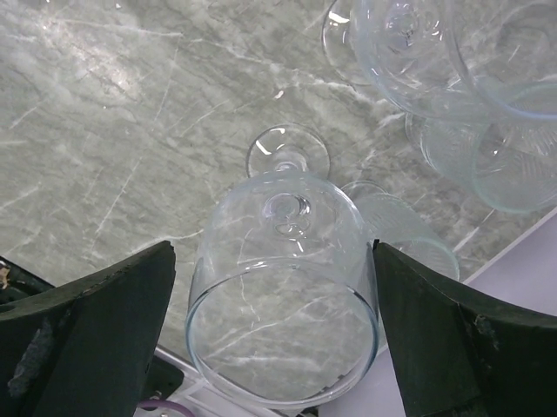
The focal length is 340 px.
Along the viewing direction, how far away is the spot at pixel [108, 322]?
0.09 m

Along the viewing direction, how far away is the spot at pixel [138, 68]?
0.26 m

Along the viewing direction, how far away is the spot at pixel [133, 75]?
0.26 m

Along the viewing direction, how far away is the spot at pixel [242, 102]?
0.27 m

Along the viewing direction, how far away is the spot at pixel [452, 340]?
0.08 m

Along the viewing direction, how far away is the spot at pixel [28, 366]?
0.07 m

